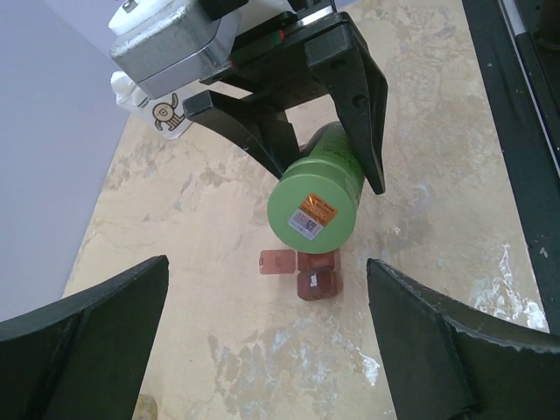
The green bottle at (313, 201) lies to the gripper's right.
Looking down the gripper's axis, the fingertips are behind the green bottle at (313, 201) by 5 cm.
